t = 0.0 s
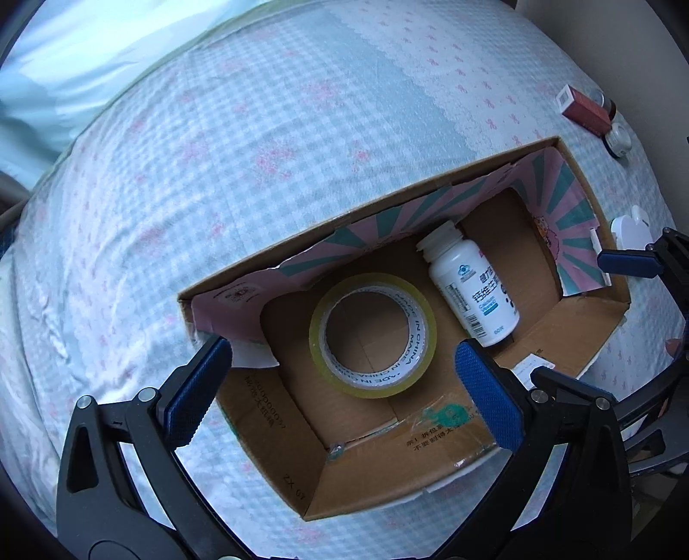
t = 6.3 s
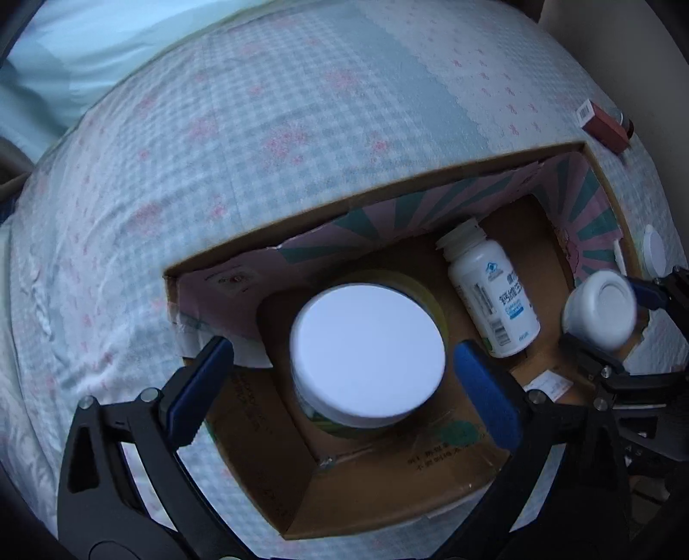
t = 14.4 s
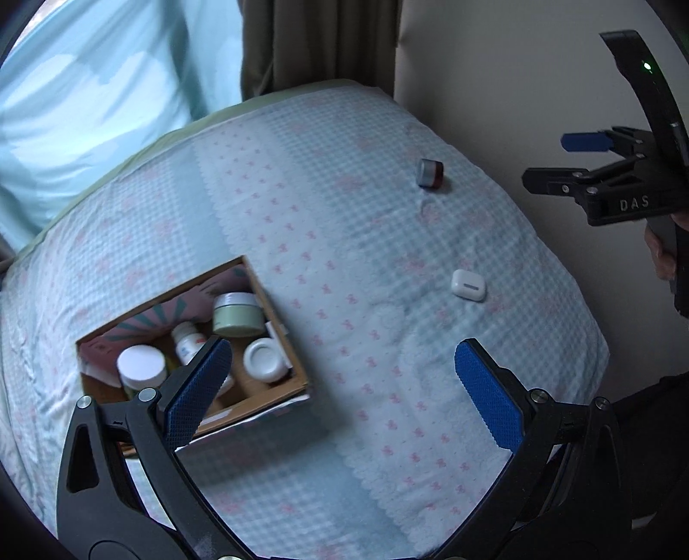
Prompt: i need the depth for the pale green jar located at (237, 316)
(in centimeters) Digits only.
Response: 29.3

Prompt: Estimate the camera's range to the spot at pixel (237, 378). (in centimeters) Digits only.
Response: 31.0

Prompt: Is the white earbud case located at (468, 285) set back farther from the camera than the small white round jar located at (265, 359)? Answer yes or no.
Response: Yes.

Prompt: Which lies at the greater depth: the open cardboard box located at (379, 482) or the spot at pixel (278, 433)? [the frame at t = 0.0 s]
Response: spot at pixel (278, 433)

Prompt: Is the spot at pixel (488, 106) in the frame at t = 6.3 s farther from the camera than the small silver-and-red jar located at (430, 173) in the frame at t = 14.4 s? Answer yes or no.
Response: No.

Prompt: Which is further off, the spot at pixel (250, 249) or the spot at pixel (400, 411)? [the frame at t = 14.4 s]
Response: spot at pixel (250, 249)

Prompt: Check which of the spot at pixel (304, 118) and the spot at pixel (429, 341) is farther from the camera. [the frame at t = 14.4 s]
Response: spot at pixel (304, 118)

